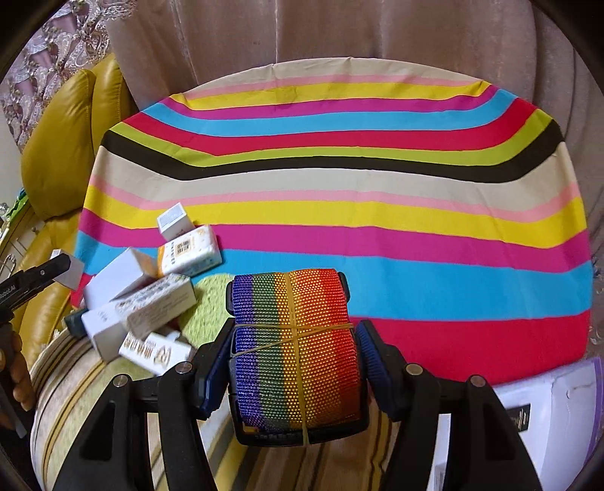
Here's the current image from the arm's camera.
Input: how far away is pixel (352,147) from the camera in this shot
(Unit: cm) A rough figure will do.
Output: Roughly 38 centimeters.
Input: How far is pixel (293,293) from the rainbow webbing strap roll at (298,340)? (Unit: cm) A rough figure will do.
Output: Roughly 2 centimeters.
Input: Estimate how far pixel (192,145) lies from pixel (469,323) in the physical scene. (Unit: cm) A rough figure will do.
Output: Roughly 56 centimeters.
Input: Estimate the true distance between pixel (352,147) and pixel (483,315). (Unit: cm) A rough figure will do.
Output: Roughly 34 centimeters.
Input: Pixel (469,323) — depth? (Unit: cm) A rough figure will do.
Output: Roughly 17 centimeters.
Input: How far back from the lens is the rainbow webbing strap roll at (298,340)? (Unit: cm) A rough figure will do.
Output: Roughly 9 centimeters.
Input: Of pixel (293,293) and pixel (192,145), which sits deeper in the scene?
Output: Pixel (192,145).
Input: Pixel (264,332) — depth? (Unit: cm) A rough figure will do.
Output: Roughly 9 centimeters.
